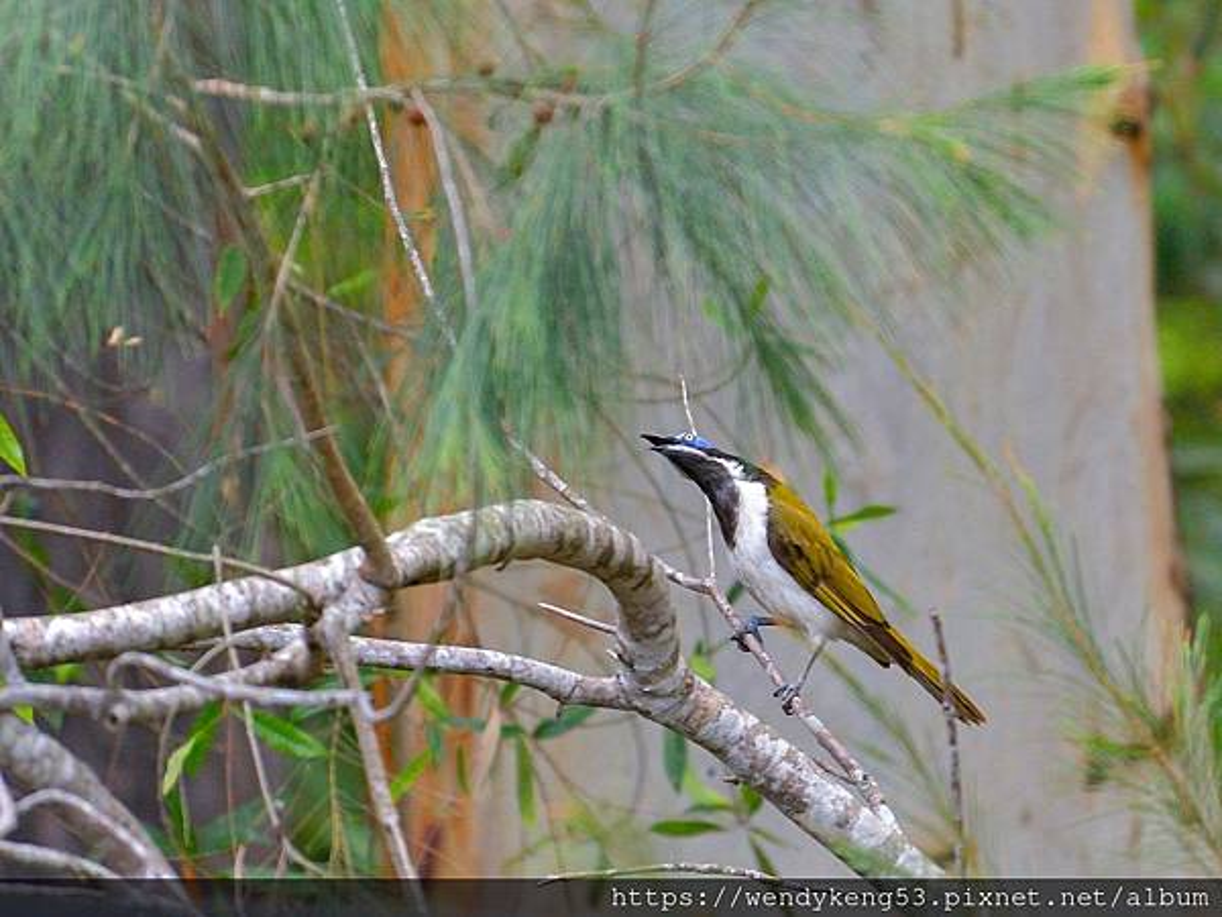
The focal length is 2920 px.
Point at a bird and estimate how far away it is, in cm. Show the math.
Position in the image: (797, 567)
Opposite edges: (667, 437), (964, 722)
Size in pixels = sqrt((964 - 667)**2 + (722 - 437)**2) = 412 px
Real size ~ 31.4 cm
Depth = focal length * real size / size in pixels = 2920 * 31.4 / 412 = 222.5 cm
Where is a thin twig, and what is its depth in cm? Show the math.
Position in the image: (750, 640)
Opposite edges: (506, 428), (893, 816)
Size in pixels = sqrt((893 - 506)**2 + (816 - 428)**2) = 548 px
Real size ~ 33.9 cm
Depth = focal length * real size / size in pixels = 2920 * 33.9 / 548 = 180.6 cm
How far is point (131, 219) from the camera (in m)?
1.71
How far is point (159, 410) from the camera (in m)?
2.35
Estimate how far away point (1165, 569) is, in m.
2.85
